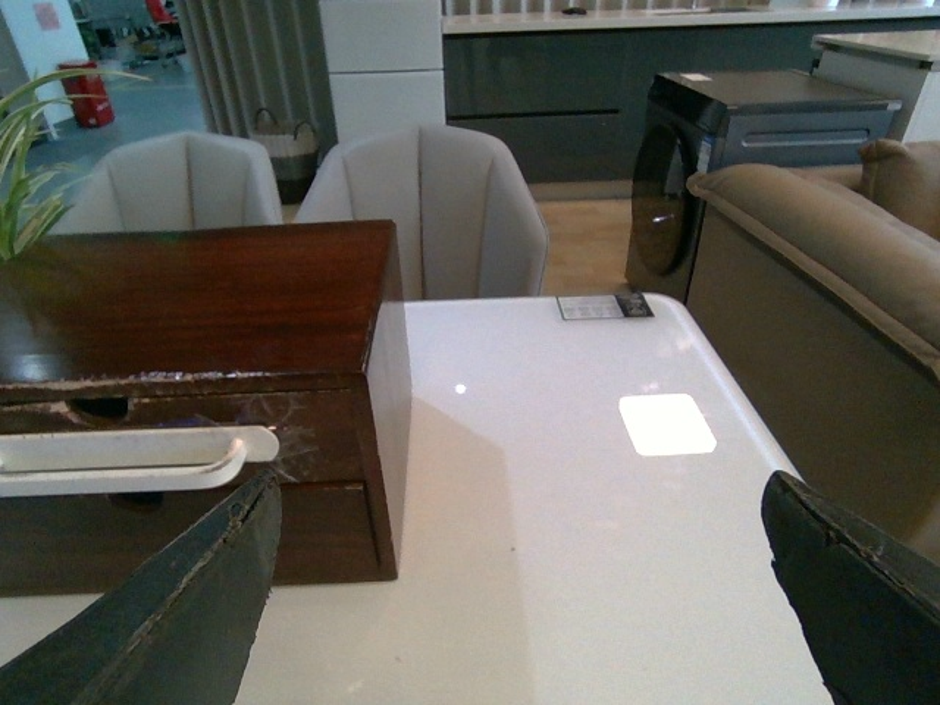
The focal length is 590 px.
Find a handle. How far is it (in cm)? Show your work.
Position in the image: (157, 458)
Edges: (138, 429), (140, 491)
Span in pixels = √((140 - 138)² + (491 - 429)²) = 62 px
Real span ≈ 4.1 cm
Depth = focal length × real span / span in pixels = 590 × 4.1 / 62 = 39.0 cm
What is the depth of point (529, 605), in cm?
46.7
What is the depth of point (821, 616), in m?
0.085
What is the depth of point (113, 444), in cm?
37.1
